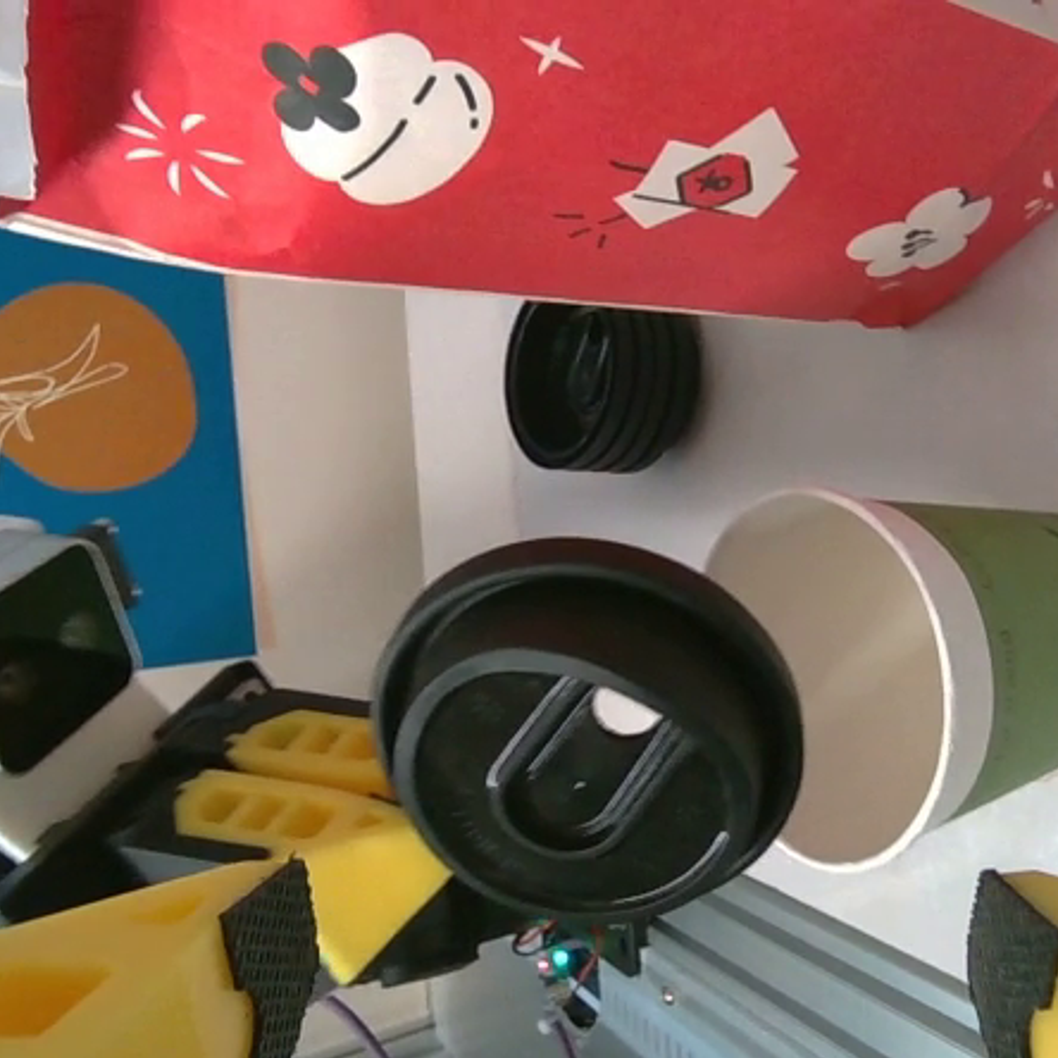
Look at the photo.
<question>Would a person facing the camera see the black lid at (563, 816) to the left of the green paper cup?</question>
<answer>No.</answer>
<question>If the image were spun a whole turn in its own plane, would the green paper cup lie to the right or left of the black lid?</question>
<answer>Right.</answer>
